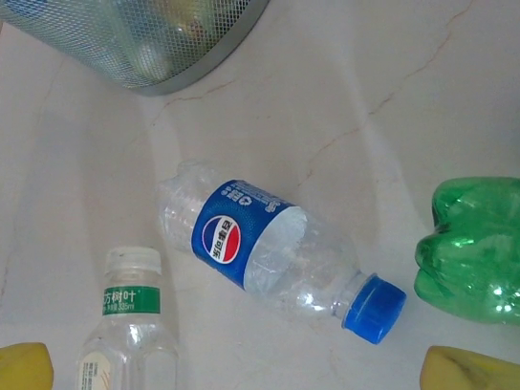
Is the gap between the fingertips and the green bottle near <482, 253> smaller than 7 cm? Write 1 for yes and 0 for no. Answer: 0
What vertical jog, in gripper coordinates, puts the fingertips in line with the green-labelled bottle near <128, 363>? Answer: You'd move 10.9 cm down.
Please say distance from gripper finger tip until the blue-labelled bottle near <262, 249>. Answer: The gap is 10.2 cm.
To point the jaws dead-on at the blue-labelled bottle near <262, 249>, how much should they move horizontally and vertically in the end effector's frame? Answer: You'd move 1.3 cm right and 2.3 cm down.
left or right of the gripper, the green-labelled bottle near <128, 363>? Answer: Left, judging by the image.
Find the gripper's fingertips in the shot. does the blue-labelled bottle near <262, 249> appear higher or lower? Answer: In the shot, the blue-labelled bottle near <262, 249> appears higher than the gripper's fingertips.
